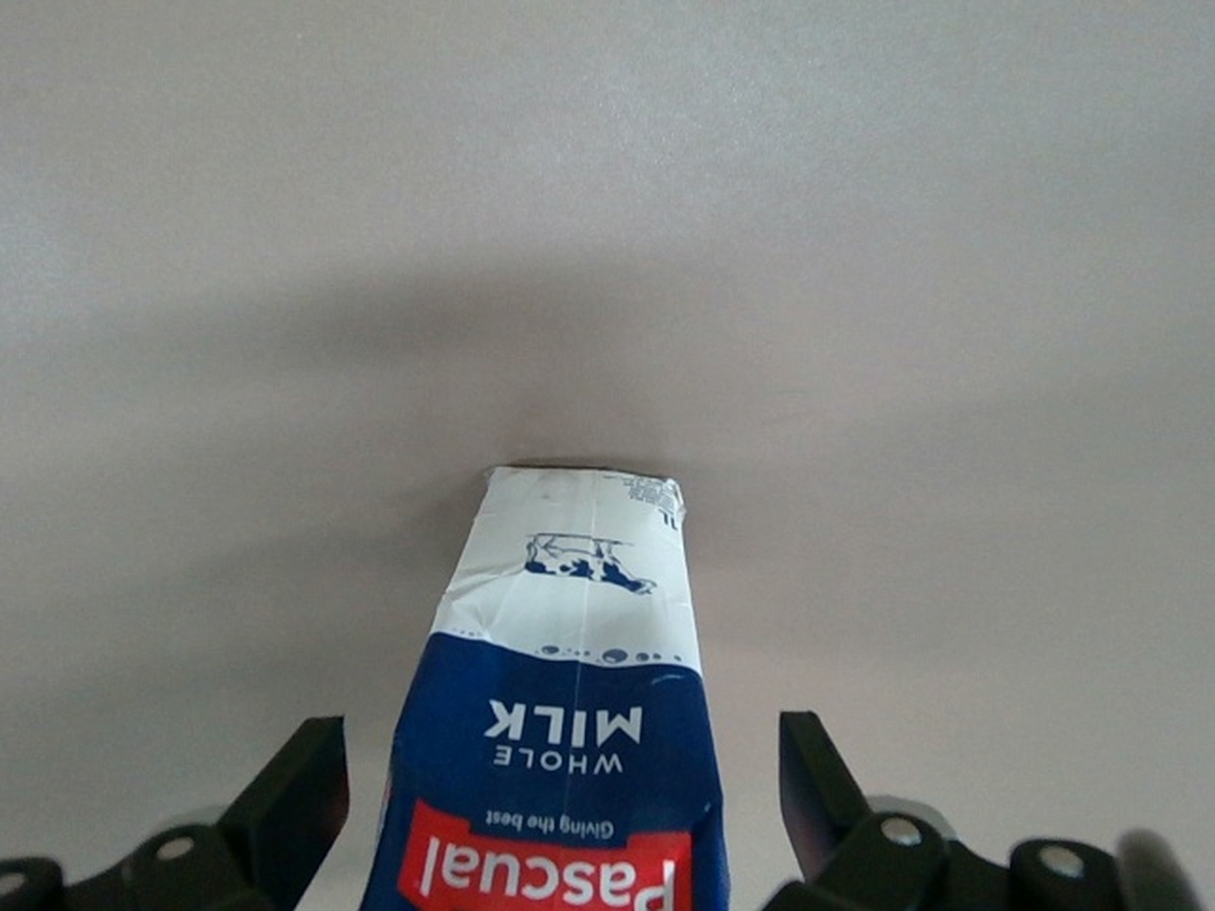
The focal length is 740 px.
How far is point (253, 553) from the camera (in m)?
0.290
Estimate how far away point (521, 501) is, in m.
0.258
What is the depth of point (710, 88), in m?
0.246
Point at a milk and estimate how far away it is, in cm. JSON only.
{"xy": [570, 705], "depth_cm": 17.4}
